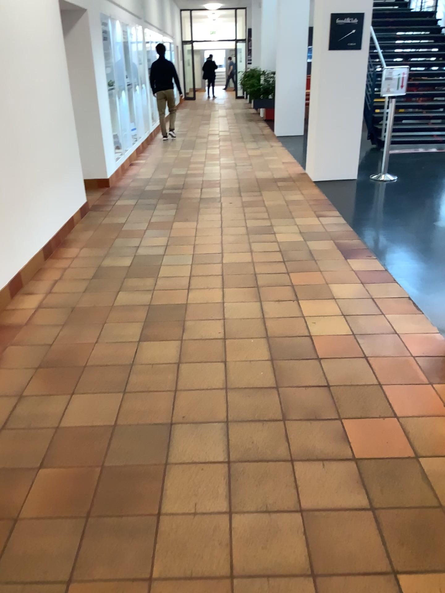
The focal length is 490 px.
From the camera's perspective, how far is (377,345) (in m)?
2.78

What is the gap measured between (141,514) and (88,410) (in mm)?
694

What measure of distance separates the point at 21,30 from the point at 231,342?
2857 mm

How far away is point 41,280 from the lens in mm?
3705

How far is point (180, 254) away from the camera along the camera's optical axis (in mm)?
4176

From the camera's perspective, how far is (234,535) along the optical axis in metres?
1.66

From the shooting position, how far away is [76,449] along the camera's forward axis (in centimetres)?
206

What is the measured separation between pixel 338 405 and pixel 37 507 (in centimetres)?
134

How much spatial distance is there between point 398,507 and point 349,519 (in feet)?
0.62

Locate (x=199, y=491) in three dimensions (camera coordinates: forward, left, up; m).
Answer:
(1.84, 0.08, -0.75)

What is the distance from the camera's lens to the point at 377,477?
6.17ft

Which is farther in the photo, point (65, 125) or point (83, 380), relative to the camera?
point (65, 125)

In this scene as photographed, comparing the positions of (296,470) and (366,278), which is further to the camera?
(366,278)

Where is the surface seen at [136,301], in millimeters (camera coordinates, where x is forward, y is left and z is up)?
(3365, 579, -76)

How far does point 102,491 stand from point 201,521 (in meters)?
0.41

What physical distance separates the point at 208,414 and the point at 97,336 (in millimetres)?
1009

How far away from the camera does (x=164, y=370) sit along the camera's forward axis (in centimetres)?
260

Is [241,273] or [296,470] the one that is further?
[241,273]

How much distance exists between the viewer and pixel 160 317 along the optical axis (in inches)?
124

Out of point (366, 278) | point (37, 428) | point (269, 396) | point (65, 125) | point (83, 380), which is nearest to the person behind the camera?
point (37, 428)

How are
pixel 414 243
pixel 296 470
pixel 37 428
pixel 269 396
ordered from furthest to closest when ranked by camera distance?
pixel 414 243
pixel 269 396
pixel 37 428
pixel 296 470

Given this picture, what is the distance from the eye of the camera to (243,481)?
1874 mm

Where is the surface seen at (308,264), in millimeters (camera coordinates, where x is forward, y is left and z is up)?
(3924, -691, 207)
